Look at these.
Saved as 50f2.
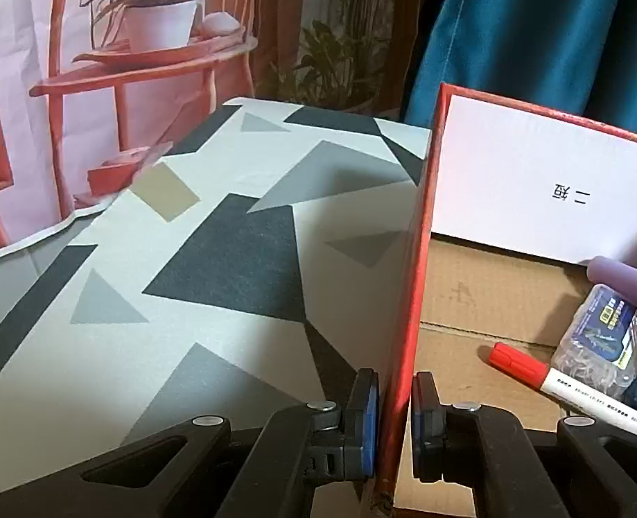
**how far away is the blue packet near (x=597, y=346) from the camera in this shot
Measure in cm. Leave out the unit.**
28.7

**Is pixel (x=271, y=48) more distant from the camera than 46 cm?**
yes

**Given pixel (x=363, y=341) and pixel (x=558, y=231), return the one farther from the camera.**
pixel (x=558, y=231)

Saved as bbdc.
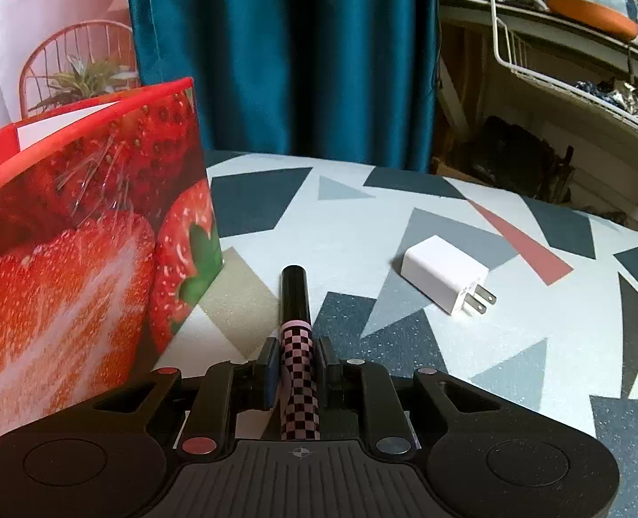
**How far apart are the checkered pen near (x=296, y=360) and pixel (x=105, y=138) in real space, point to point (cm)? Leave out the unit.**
11.6

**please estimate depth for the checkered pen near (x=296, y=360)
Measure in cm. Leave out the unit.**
12.3

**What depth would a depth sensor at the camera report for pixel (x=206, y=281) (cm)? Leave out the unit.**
20.8

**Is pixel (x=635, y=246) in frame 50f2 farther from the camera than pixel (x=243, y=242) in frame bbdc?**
yes

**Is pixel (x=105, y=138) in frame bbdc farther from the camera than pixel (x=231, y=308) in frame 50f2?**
no

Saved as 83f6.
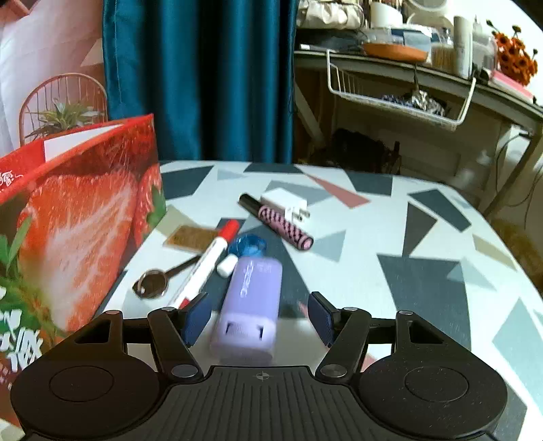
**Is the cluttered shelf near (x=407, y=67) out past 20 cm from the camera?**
yes

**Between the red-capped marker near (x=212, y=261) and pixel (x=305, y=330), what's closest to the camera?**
pixel (x=305, y=330)

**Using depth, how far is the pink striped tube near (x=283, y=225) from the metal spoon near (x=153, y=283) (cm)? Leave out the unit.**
14.8

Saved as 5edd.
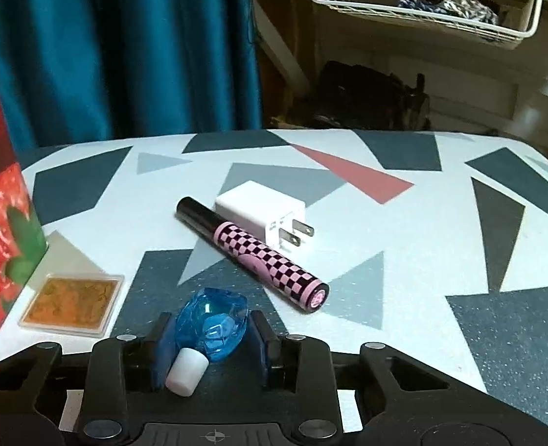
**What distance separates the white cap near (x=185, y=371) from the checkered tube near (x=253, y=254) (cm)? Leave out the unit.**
9.6

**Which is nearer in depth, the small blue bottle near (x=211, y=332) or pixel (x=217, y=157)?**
small blue bottle near (x=211, y=332)

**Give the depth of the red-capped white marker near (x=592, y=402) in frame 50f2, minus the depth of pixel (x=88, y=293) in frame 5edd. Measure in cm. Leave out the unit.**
7.8

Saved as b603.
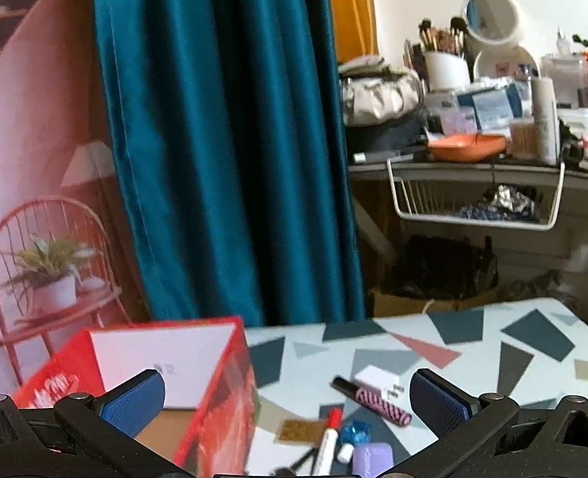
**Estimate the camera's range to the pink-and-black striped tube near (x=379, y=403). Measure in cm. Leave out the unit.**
41.1

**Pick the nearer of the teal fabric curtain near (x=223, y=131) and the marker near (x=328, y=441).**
marker

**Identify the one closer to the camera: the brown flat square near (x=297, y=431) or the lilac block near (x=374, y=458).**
lilac block

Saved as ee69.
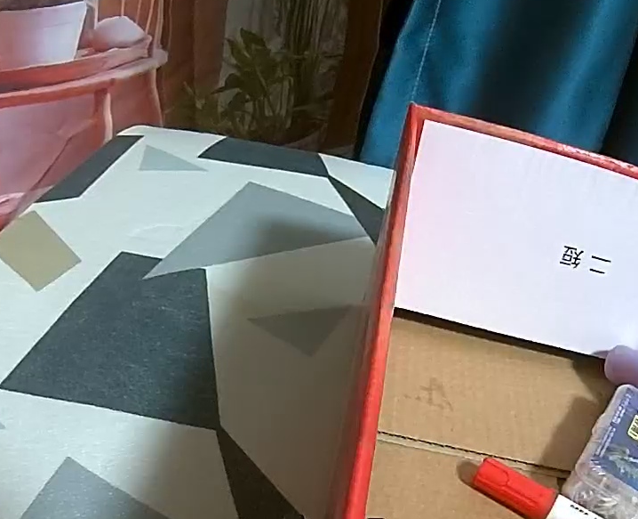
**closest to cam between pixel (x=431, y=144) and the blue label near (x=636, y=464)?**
blue label near (x=636, y=464)

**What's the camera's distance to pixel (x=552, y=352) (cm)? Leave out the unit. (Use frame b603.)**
44.5

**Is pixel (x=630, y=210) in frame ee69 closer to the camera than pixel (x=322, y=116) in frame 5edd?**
yes

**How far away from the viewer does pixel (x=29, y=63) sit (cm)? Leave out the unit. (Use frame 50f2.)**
70.5

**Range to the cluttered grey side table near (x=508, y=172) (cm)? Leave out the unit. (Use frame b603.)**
61.1

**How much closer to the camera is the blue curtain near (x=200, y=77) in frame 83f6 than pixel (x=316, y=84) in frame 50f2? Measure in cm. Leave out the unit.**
72.0

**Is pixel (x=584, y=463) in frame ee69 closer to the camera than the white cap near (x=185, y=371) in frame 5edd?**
no

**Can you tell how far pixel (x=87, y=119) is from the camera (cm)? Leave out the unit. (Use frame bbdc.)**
9.2

